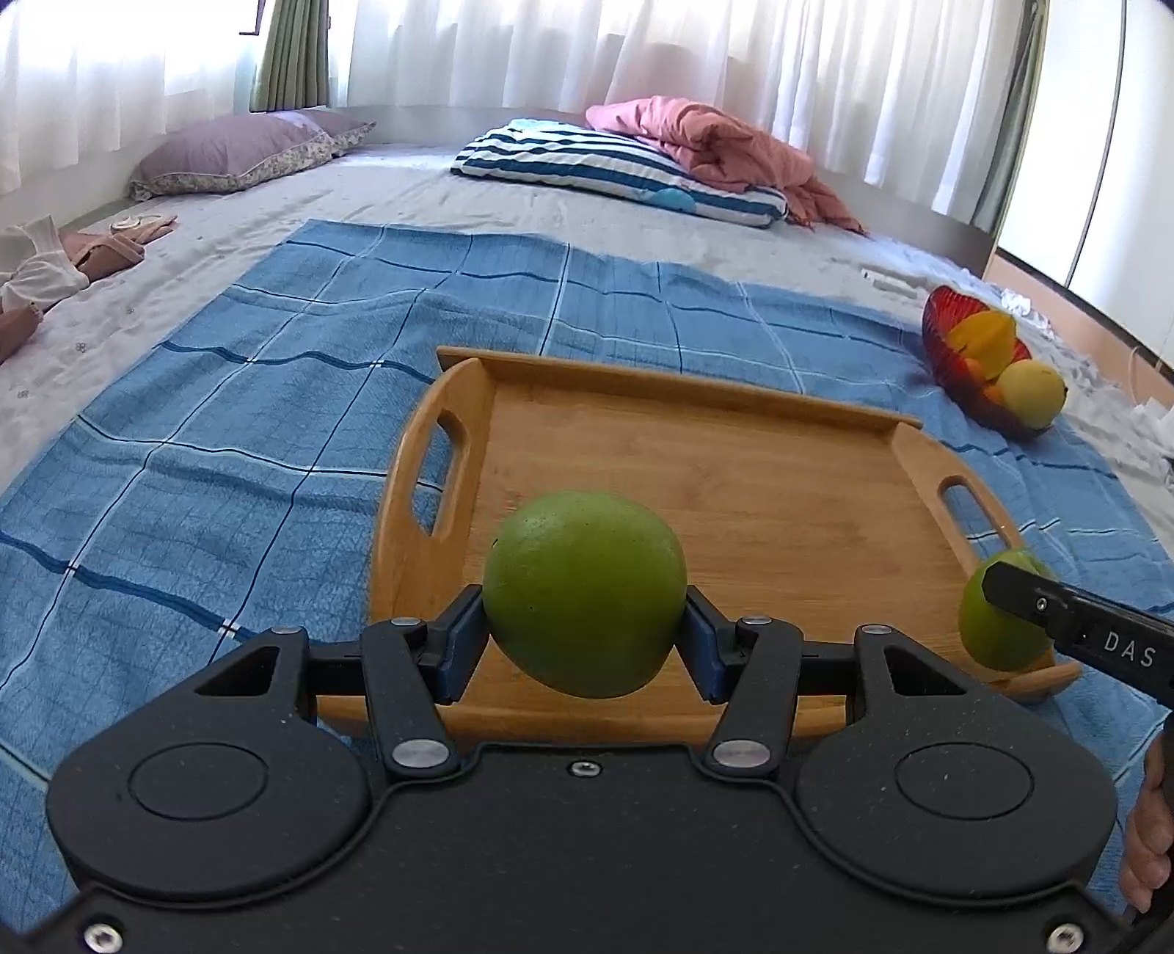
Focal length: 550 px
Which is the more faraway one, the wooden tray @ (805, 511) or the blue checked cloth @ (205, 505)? The wooden tray
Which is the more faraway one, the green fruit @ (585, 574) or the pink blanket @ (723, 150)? The pink blanket
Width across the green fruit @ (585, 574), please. About 50 mm
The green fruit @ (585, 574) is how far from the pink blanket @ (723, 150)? About 1126 mm
